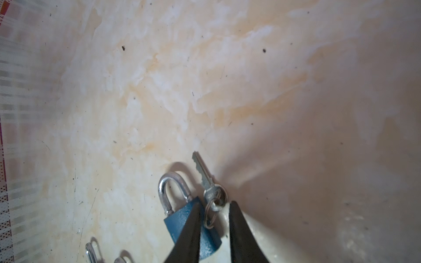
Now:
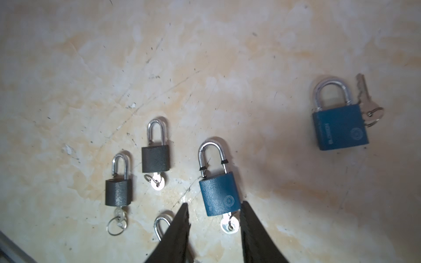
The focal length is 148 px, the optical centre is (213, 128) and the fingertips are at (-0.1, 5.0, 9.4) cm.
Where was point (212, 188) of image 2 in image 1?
out of view
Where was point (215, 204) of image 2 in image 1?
out of view
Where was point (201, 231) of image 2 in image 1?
out of view
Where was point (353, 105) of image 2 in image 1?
[190, 202]
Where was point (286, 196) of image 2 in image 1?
out of view
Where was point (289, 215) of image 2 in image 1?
out of view
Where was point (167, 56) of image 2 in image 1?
[81, 182]
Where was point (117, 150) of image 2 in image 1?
out of view
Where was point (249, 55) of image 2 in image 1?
[118, 163]
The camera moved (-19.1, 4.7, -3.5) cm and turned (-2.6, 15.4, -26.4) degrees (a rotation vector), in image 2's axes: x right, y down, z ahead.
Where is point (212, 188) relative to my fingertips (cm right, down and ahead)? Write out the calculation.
Match in image 1: out of view, so can't triangulate
Depth: about 15.1 cm
Right of the camera: about -0.1 cm
Down from the camera: about 5.8 cm
From the fingertips = (right, down, depth) - fingertips = (-0.1, 5.8, 15.1) - (-0.1, 5.0, 9.4) = (0.0, 0.8, 5.7) cm
Would closing now pinch that exact spot? no
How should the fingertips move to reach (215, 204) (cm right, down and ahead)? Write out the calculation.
Match in image 1: out of view, so can't triangulate
Depth: about 15.0 cm
Right of the camera: about 0.2 cm
Down from the camera: about 7.2 cm
From the fingertips = (right, down, depth) - fingertips = (0.2, 7.2, 15.0) - (-0.1, 5.0, 9.4) = (0.3, 2.2, 5.6) cm
Would closing now pinch that exact spot? no
